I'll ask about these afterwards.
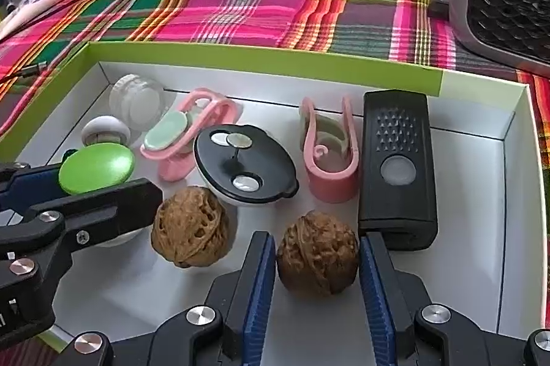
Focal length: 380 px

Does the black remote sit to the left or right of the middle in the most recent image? right
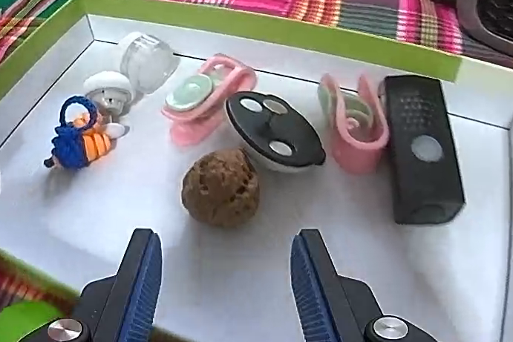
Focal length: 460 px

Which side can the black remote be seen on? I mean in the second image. right
